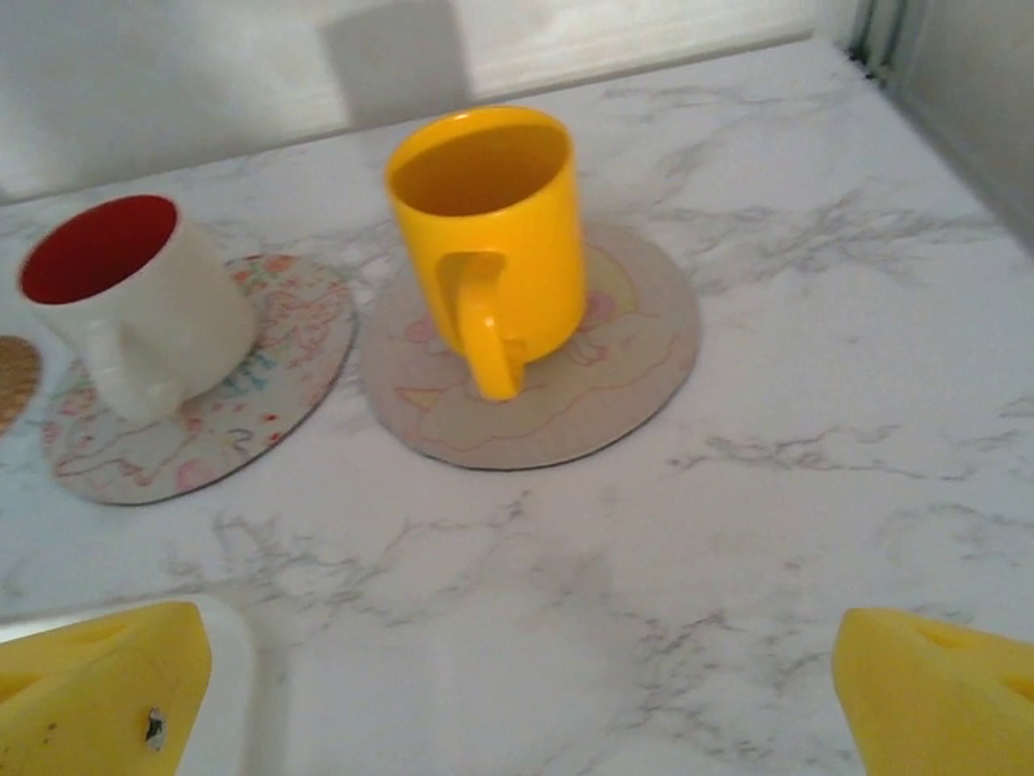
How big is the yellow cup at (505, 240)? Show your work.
True span ≈ 11.6 cm
Edges: (460, 113), (546, 354)
Apparent span = sqrt((546 - 460)^2 + (354 - 113)^2) = 256 px
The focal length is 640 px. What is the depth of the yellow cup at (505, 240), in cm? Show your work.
Depth = focal length * true span / apparent span = 640 * 11.6 / 256 = 29.0 cm
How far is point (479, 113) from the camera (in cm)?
28.6
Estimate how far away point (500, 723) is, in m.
0.224
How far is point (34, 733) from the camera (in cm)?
6.3
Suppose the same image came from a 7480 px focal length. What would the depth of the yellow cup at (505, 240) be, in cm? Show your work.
Depth = focal length * true span / apparent span = 7480 * 11.6 / 256 = 338.9 cm
